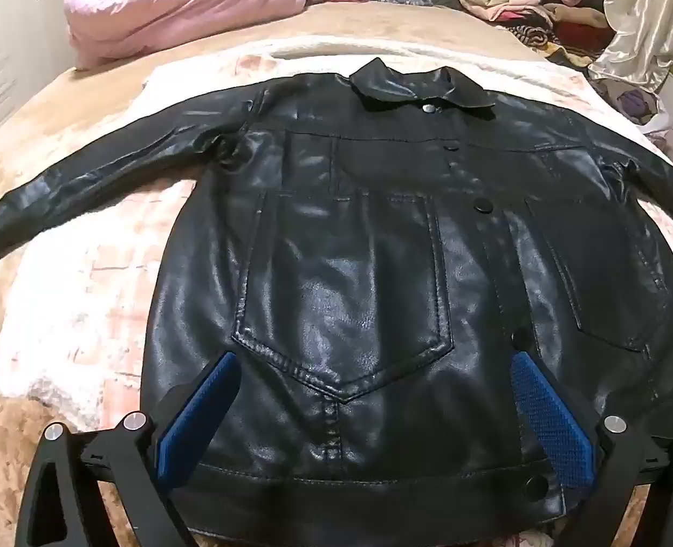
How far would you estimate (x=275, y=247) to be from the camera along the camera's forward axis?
215 mm

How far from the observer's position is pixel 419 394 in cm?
16.8

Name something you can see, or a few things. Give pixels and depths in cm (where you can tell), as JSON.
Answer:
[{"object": "bed", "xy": [77, 296]}, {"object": "black leather jacket", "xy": [375, 296], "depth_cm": 19.8}, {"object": "rolled-up pink quilt", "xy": [180, 0]}]

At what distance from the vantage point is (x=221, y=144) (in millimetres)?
282

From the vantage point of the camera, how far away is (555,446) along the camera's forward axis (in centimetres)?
6.7

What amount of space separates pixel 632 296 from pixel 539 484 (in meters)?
0.18

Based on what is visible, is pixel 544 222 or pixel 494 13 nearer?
pixel 544 222

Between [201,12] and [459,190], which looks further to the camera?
[201,12]

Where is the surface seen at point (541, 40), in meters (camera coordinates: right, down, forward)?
(0.998, -1.184, 1.128)

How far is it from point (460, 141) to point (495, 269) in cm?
18.4

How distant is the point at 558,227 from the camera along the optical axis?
0.24 m

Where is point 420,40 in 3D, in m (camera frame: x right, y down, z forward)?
(0.203, -0.607, 0.690)

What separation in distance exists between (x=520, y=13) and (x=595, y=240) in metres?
1.67

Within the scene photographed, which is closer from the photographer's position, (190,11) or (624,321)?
(624,321)

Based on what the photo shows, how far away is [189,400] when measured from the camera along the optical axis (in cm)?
8.4

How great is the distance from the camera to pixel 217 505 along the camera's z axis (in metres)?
0.13

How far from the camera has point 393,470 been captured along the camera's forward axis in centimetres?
14.6

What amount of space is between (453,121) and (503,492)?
1.261 feet
